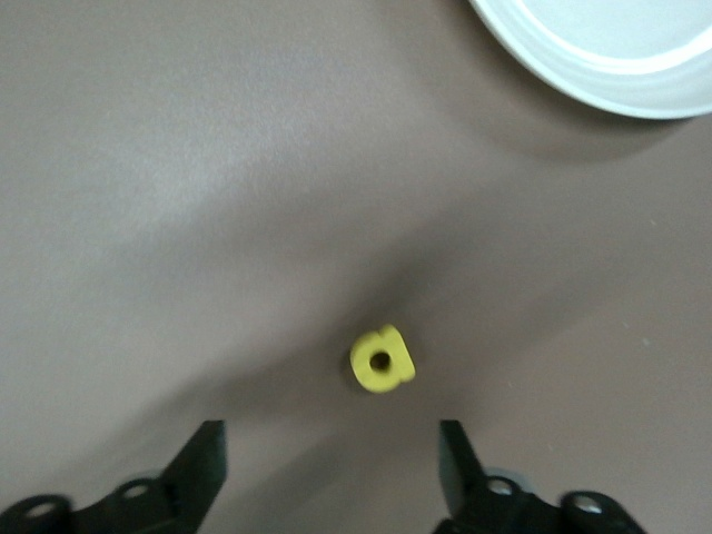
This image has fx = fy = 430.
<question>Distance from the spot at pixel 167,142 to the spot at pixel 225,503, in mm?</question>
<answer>I get 159 millimeters.</answer>
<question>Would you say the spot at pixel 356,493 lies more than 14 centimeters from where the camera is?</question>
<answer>Yes</answer>
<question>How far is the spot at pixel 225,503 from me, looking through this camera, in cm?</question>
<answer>It's about 19.5 centimeters away.</answer>
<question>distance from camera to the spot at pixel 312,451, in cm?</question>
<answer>Its depth is about 19.8 centimeters.</answer>
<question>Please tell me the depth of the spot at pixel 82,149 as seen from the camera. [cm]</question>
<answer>Close to 16.5 centimeters.</answer>
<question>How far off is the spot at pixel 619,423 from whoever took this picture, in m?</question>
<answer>The spot at pixel 619,423 sits about 0.224 meters away.</answer>
